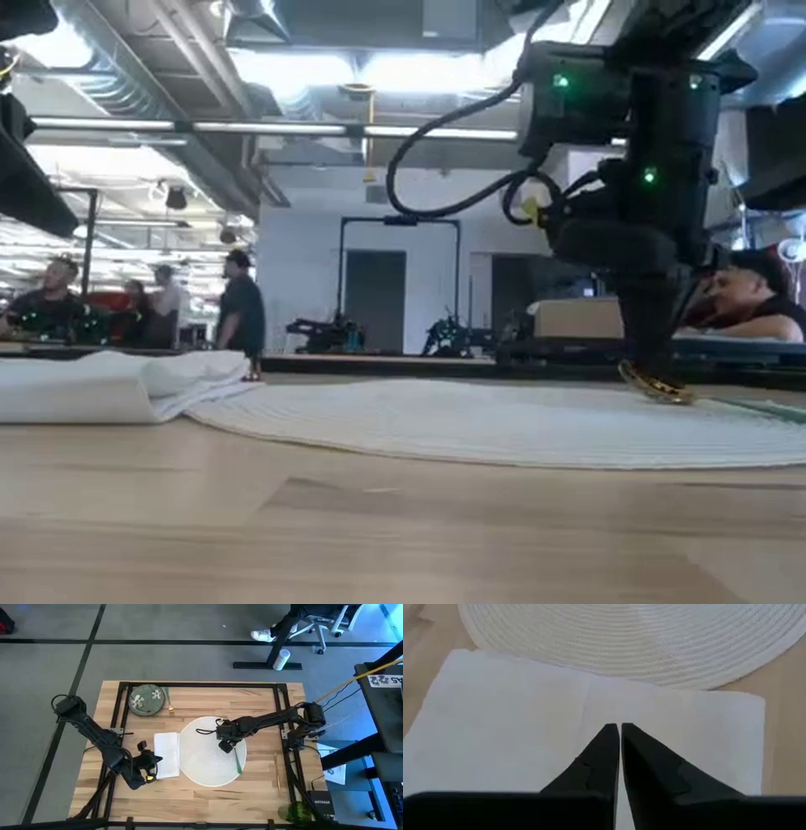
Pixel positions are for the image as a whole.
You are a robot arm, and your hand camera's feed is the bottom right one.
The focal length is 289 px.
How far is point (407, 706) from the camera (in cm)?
24.3
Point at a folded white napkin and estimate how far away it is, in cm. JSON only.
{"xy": [520, 730], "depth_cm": 21.3}
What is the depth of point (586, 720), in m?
0.212
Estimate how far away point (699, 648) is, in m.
0.232
